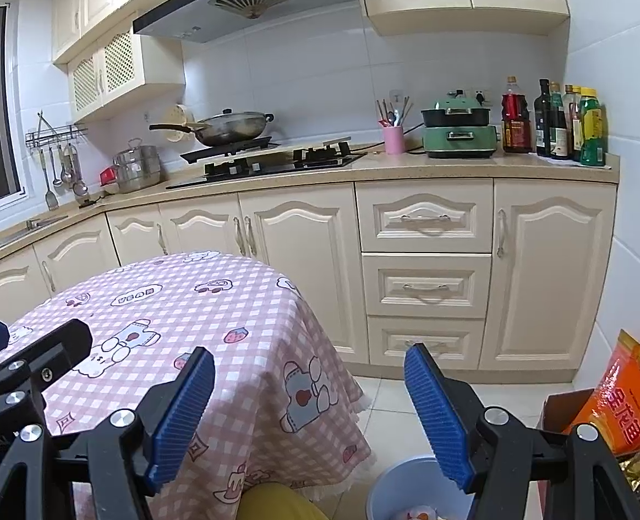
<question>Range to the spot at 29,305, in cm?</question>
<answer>About 100.5cm.</answer>
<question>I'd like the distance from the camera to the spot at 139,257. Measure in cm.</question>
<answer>About 141.7cm.</answer>
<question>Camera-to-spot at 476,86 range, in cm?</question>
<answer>About 118.2cm.</answer>
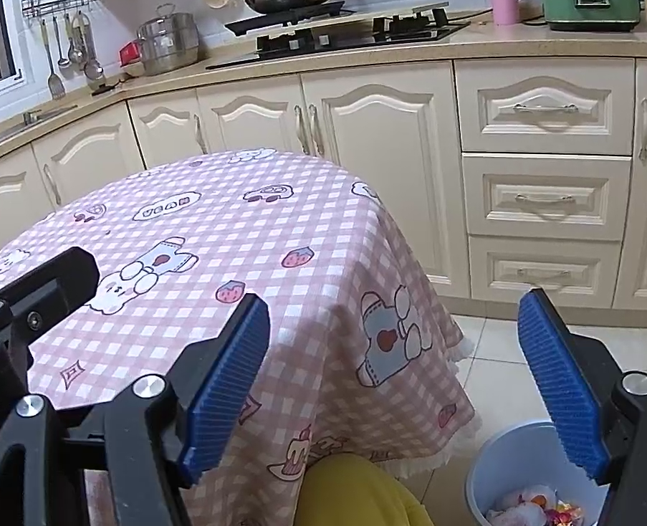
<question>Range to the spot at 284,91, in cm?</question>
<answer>About 111.7cm.</answer>
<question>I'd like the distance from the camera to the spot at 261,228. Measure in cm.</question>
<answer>About 45.4cm.</answer>
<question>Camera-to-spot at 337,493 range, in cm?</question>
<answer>About 40.2cm.</answer>
